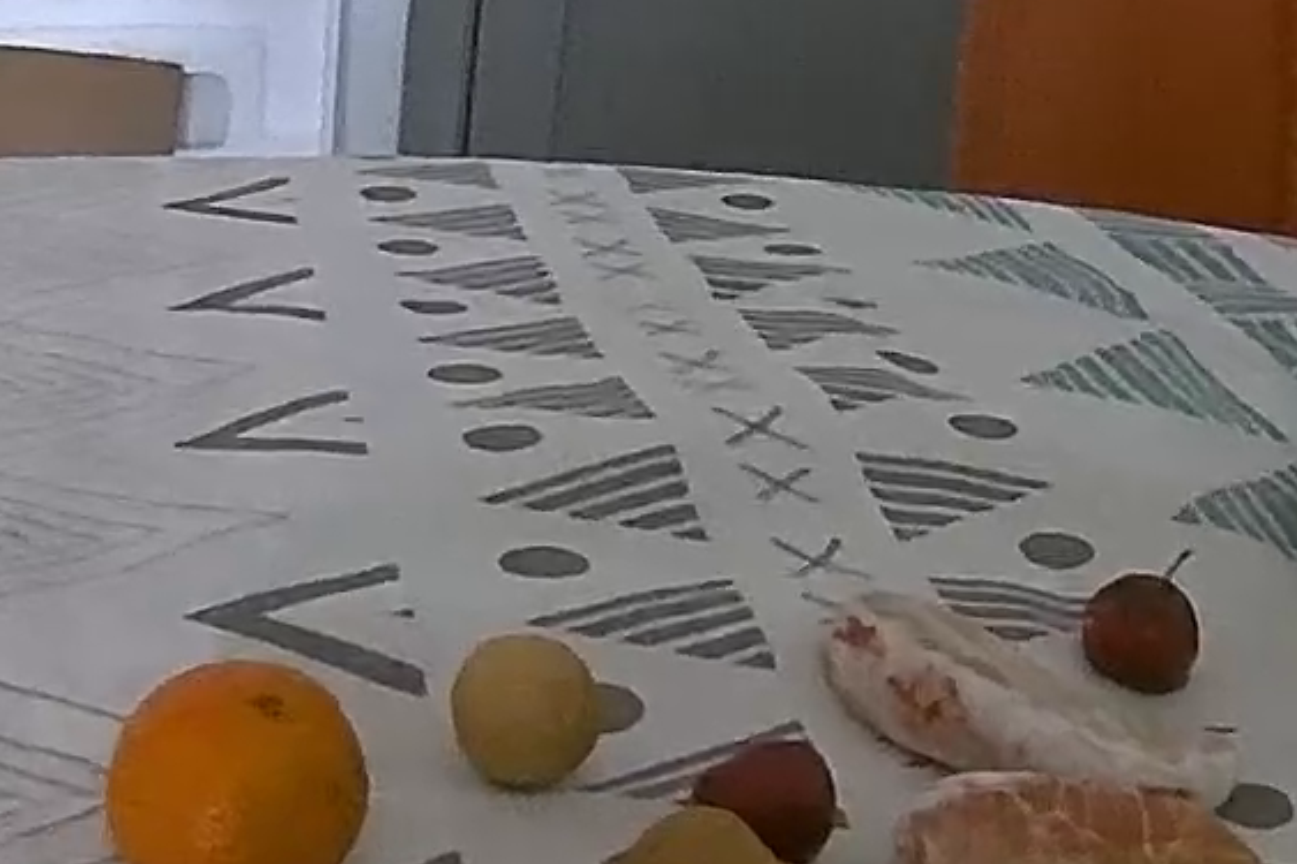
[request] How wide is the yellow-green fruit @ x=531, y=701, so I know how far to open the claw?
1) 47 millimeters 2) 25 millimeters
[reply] 2)
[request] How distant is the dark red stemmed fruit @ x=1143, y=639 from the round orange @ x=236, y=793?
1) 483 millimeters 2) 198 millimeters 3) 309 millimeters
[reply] 2)
